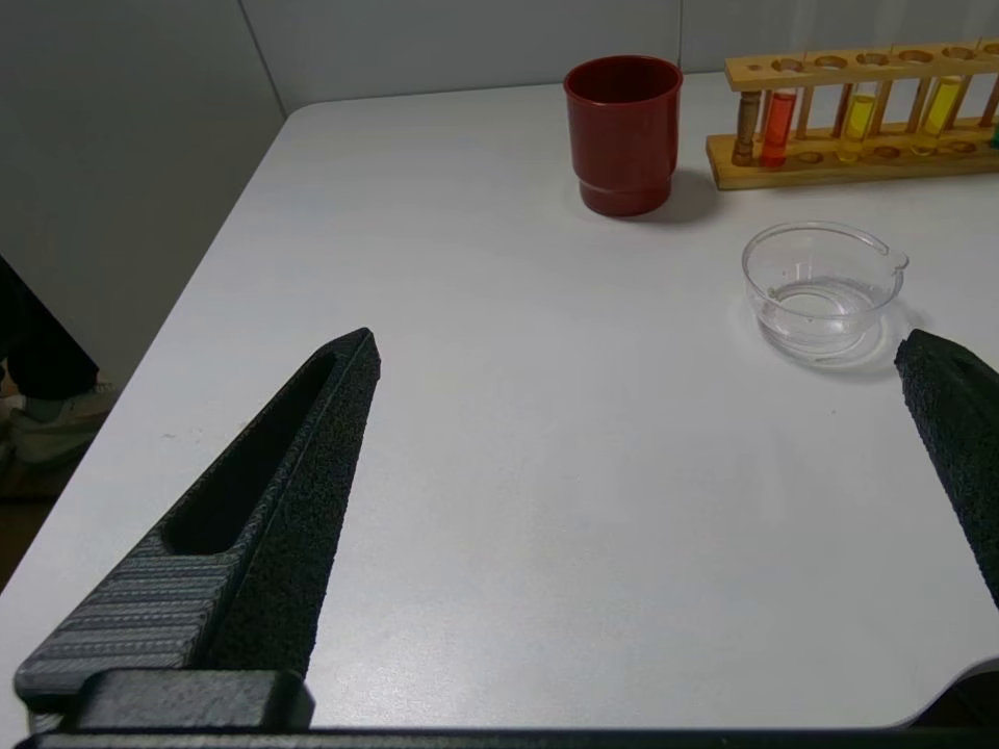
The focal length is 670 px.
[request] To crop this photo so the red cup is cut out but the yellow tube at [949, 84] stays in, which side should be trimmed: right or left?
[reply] left
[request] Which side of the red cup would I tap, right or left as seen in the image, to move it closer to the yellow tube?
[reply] left
